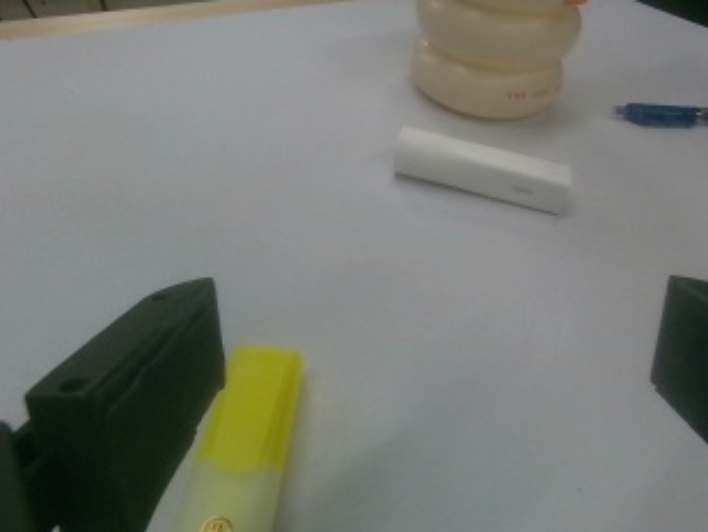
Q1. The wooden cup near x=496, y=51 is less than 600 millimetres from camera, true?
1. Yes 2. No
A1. 1. Yes

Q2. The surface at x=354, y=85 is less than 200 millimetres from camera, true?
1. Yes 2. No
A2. 2. No

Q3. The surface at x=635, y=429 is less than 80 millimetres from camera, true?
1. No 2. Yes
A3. 1. No

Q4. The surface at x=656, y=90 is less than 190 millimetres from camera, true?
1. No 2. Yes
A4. 1. No

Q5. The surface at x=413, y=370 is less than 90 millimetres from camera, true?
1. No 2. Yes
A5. 1. No

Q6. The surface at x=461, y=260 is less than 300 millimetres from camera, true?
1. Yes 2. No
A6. 1. Yes

